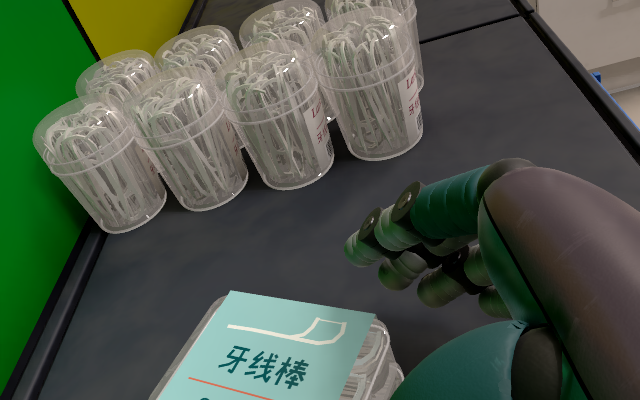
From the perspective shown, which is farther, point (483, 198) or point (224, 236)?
point (224, 236)

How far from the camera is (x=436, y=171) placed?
1.107 feet

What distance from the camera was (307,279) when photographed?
300 mm

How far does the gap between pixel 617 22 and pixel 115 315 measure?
1877mm

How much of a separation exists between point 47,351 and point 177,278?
0.080m

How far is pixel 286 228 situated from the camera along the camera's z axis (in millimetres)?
338

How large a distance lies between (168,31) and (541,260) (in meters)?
0.629

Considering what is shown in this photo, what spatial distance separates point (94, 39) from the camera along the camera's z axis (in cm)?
48.5

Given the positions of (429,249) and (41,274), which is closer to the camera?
(429,249)

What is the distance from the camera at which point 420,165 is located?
34.6 cm

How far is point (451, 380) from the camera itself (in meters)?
0.097

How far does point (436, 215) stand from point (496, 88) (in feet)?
0.834

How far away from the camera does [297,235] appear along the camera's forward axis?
12.99 inches

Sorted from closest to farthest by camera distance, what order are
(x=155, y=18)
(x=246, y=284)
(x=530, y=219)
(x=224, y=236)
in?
(x=530, y=219), (x=246, y=284), (x=224, y=236), (x=155, y=18)

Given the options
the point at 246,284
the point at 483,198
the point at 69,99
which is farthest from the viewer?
the point at 69,99

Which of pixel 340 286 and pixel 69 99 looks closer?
pixel 340 286

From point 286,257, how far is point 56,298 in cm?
15.8

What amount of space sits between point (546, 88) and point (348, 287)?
0.636 feet

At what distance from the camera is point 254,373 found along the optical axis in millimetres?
199

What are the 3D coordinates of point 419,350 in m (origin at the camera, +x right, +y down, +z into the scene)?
(0.043, 0.065, 0.246)

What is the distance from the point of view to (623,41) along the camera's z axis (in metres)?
1.805

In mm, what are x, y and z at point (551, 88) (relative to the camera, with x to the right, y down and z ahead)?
(148, -72, 368)

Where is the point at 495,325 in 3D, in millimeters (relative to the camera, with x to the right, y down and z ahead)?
(31, 22, 101)
